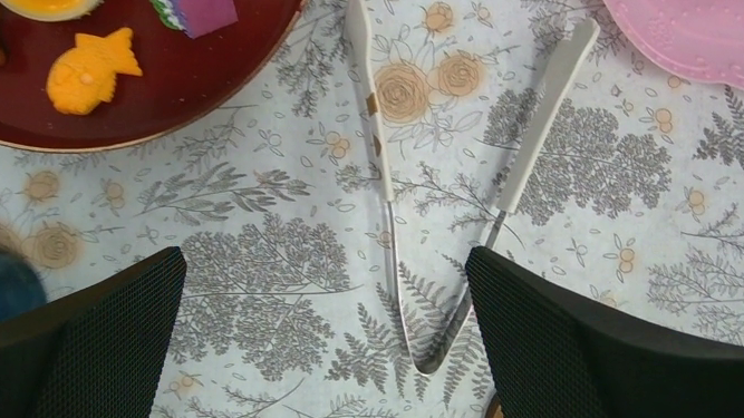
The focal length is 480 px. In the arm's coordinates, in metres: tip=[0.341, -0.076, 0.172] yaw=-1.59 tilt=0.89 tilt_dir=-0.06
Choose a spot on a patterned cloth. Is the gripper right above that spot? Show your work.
Patterned cloth: at (658, 221)
Spot straight below the gripper: (316, 225)
Error right in the image: about 0.229 m
Error up in the image: about 0.002 m
Image right, in the arm's axes = (cos(yaw), sin(yaw)) = (cos(-1.59), sin(-1.59)) = (-0.019, -1.000)
Image up, in the arm's axes = (-sin(yaw), cos(yaw)) = (1.000, -0.019)
Move = error right * image right + error up * image up = 0.229 * (-0.019, -1.000) + 0.002 * (1.000, -0.019) = (-0.002, -0.229) m
Goal = tip + move = (0.341, -0.076) + (-0.002, -0.229) = (0.339, -0.305) m
Length of the move = sqrt((-0.002)^2 + (-0.229)^2) = 0.229 m
Lined up (within 0.02 m)? 0.229 >= 0.02, so no
